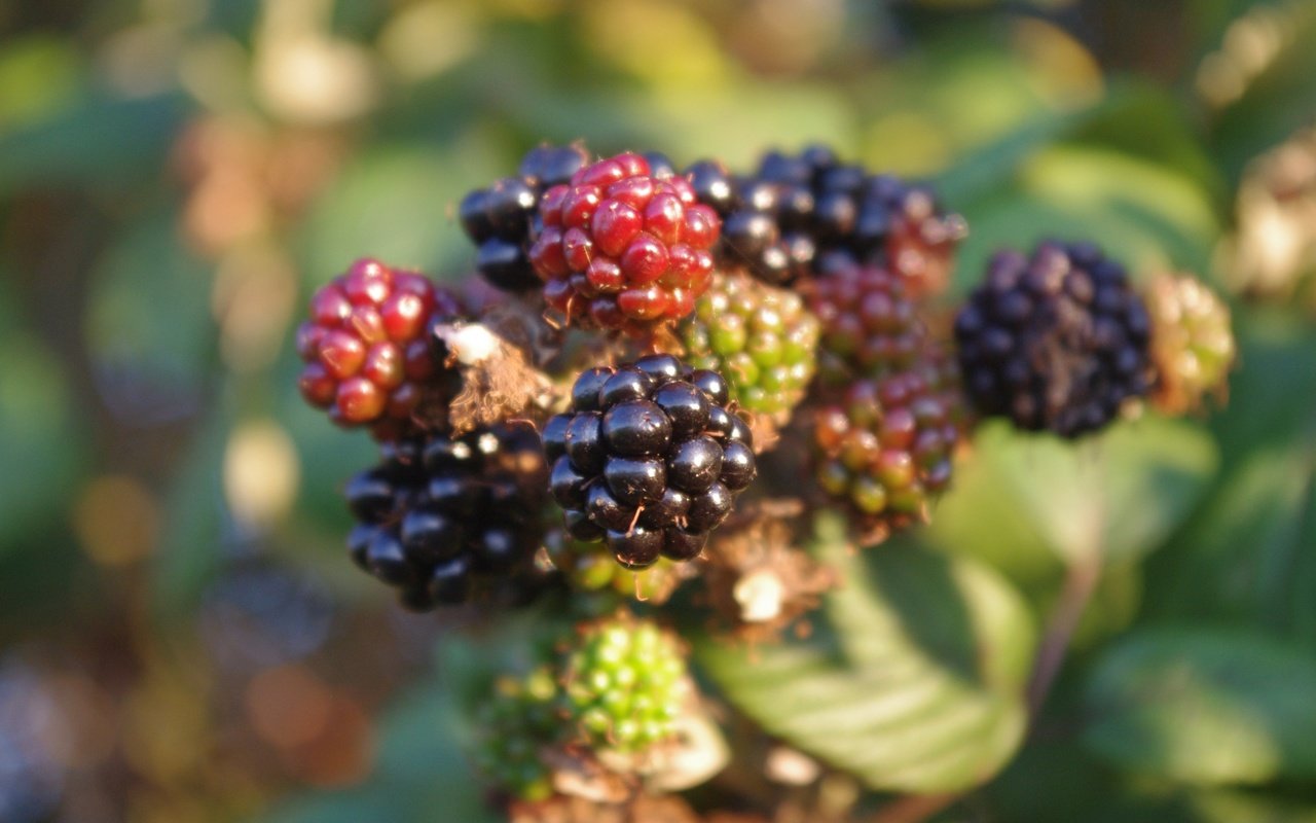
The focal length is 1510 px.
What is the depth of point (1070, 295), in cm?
15.4
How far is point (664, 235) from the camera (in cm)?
12.3
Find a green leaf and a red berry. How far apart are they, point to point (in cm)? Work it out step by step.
Green leaf: pixel (893, 672), depth ≈ 15.1 cm
Red berry: pixel (624, 247), depth ≈ 12.2 cm
Gap in the image plane ≈ 4.7 cm
Depth gap = 15.1 - 12.2 = 2.9 cm
Straight-line distance = √(gap in the image plane² + depth gap²) = √(4.7² + 2.9²) = 5.5 cm
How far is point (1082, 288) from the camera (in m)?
0.154
